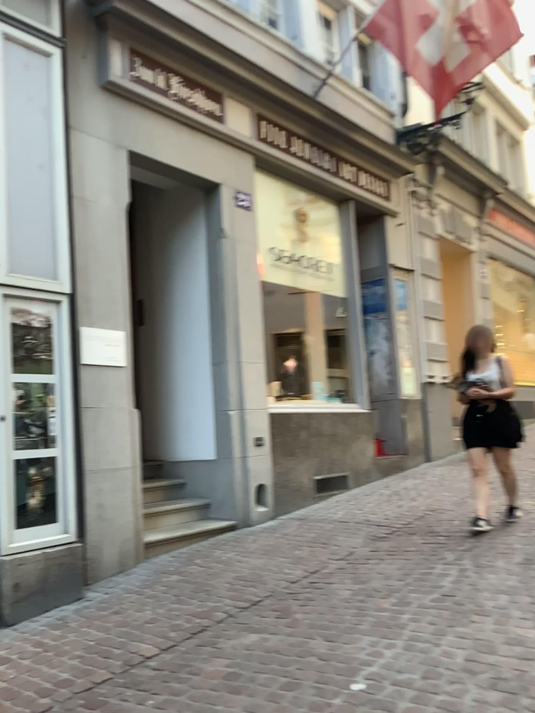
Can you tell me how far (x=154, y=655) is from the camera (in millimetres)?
3282

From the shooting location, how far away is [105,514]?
4.85 metres

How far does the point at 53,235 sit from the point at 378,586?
3.02 meters

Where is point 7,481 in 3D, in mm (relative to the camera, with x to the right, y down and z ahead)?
(-1539, 740, 4092)

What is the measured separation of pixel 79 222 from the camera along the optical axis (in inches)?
191

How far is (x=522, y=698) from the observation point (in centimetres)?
251

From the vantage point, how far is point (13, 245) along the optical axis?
14.4ft

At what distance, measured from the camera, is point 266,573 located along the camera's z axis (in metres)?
4.48

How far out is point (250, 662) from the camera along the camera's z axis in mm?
3069

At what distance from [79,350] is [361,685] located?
9.86ft

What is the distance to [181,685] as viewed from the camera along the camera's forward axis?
291 centimetres

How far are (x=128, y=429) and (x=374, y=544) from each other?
75.5 inches

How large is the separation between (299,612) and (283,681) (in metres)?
0.84

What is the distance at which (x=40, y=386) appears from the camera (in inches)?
174

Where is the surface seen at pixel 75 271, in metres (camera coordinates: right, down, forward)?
(-1.33, -0.59, 4.83)

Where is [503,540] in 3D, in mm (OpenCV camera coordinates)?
(1523, 1192, 4501)
